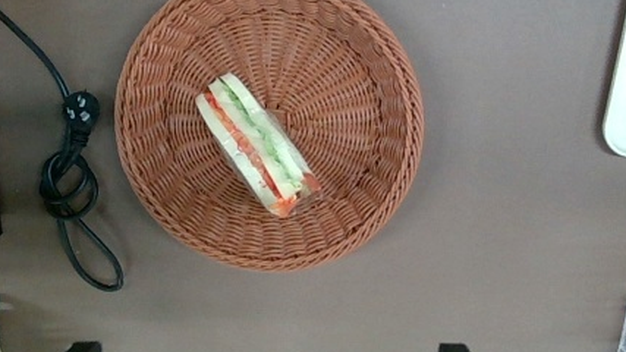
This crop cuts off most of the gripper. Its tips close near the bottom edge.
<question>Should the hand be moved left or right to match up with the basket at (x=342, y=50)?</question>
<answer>Right.</answer>
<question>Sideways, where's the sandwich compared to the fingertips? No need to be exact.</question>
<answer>37 mm left.</answer>
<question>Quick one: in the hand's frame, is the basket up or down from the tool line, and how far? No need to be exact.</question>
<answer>101 mm up.</answer>
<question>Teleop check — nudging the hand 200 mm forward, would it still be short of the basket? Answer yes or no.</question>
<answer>Yes.</answer>
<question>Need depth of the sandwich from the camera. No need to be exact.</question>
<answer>502 mm.</answer>
